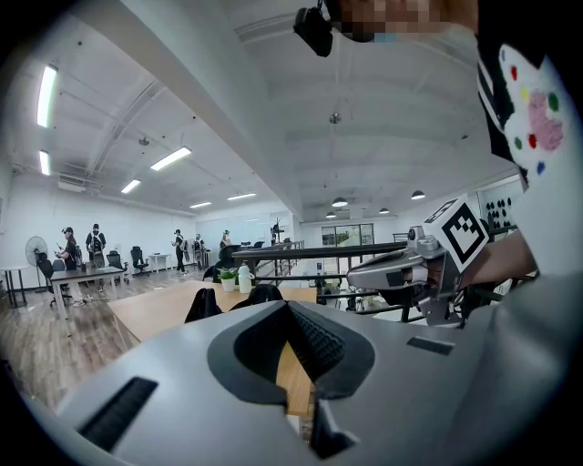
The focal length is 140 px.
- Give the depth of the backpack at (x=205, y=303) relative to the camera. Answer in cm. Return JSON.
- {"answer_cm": 34.3}
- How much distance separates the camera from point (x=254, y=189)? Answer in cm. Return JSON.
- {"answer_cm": 596.9}
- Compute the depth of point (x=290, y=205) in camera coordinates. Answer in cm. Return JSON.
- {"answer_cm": 419.7}
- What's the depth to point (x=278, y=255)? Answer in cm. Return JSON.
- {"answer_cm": 112.3}
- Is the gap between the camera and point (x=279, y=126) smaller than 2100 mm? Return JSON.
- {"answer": false}
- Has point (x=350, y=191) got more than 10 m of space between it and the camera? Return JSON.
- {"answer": false}
